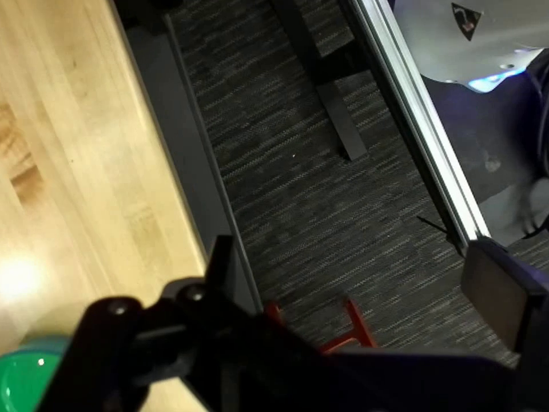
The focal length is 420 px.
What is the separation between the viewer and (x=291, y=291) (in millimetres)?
1444

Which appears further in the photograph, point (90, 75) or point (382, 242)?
point (382, 242)

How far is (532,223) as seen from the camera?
54.1 cm

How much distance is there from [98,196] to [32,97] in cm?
9.7

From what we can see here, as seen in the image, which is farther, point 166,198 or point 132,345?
point 166,198

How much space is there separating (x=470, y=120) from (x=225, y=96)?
0.90 meters

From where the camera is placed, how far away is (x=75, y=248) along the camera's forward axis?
15.06 inches

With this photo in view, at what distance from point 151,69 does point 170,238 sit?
878 millimetres

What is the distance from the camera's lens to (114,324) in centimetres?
9.8

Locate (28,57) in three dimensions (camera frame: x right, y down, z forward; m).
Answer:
(-0.205, -0.124, 0.349)

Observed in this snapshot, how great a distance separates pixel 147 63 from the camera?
1133mm

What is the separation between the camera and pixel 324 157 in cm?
137.3

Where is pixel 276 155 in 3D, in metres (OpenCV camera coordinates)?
(0.006, -0.162, 1.341)

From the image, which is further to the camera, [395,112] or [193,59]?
[193,59]

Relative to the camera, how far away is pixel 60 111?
359mm

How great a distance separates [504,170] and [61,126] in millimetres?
496

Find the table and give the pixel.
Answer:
(97,172)

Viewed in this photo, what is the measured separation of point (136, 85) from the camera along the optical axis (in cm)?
36.4
